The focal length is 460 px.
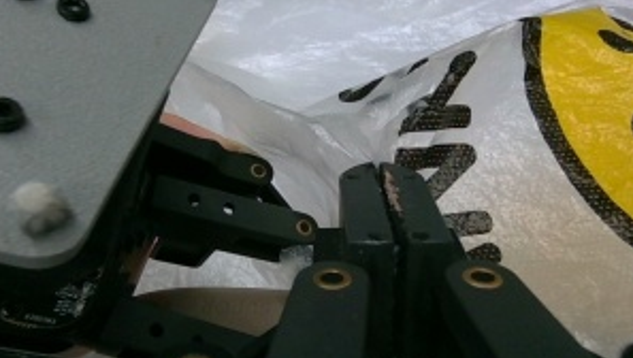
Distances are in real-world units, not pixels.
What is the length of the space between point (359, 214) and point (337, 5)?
0.846 feet

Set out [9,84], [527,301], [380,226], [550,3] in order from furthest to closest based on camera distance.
[550,3] > [380,226] > [527,301] > [9,84]

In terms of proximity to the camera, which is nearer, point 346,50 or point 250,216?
point 250,216

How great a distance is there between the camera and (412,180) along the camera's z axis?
0.393ft

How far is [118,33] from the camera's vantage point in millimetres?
63

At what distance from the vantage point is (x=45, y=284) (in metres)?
0.080

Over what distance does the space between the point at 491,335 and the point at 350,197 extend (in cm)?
5.1

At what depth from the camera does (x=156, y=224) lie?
114mm

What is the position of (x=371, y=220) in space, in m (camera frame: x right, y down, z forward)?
(0.013, 0.009, 0.104)

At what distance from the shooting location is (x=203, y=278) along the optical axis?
19.5 cm

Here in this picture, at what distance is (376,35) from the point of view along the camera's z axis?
298 mm

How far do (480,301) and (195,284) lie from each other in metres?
0.141

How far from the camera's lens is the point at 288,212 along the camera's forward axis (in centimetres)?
13.2

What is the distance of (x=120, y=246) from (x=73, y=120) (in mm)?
44

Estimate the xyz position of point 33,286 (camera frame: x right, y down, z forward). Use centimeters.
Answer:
(-4.7, 1.8, 7.9)

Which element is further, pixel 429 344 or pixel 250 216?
pixel 250 216

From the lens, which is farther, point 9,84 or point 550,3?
point 550,3

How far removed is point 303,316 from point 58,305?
0.139ft

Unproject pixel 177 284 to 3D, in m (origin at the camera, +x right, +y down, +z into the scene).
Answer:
(-0.057, 0.044, 0.196)

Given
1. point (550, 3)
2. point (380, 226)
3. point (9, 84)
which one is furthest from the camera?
point (550, 3)

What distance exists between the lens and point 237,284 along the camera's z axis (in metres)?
0.189

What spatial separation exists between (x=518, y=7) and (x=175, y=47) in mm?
284

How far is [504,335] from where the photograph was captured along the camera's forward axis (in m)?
0.070
